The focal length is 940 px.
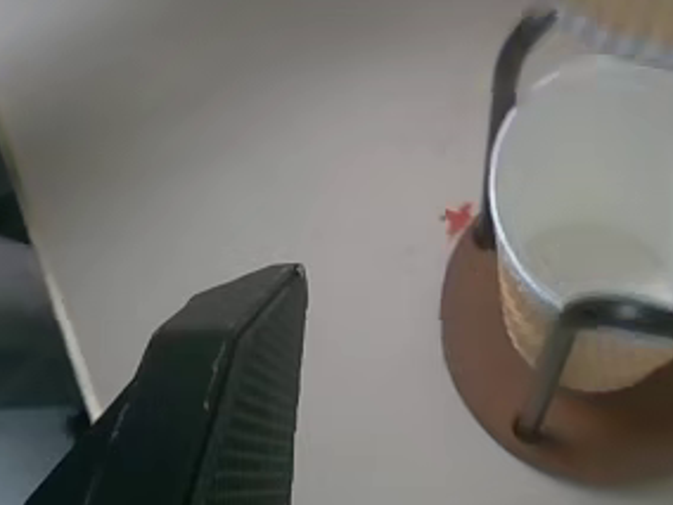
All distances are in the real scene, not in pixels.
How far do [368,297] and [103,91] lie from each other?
0.420 ft

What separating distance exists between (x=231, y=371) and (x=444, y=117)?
265 mm

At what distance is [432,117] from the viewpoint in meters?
0.330

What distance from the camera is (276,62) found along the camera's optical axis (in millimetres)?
346

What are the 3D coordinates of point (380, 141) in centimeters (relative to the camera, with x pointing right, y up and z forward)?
(1.6, 3.9, 33.0)

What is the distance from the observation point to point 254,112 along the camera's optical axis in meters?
0.340

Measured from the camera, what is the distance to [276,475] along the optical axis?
86 mm

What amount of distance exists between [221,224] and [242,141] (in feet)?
0.106

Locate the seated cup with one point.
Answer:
(631,221)

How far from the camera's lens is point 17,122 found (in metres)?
0.349

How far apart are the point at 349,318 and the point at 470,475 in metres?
0.063

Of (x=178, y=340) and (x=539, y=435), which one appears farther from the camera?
(x=539, y=435)

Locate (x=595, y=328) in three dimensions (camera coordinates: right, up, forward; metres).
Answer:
(0.057, -0.017, 0.202)

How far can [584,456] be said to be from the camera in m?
0.278

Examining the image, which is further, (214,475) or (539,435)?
(539,435)

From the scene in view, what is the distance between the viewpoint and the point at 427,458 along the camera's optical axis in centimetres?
28.5

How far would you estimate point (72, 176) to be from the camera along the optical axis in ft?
1.111
